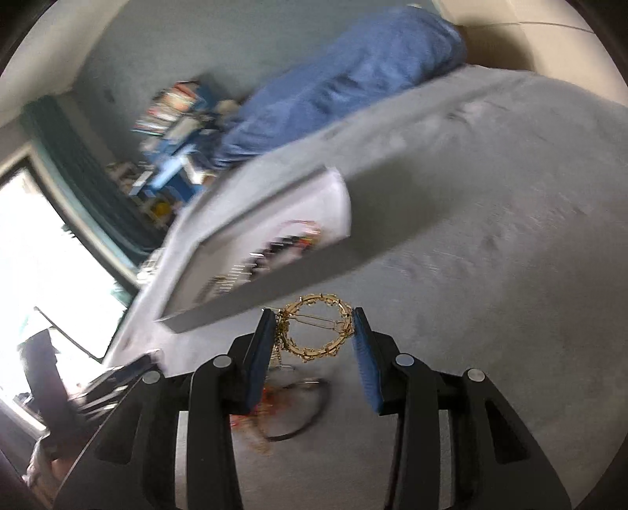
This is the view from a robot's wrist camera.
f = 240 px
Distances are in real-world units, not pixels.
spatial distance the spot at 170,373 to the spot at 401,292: 29.6 centimeters
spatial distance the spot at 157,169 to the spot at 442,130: 181.8 centimeters
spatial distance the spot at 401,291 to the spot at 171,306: 32.5 centimeters
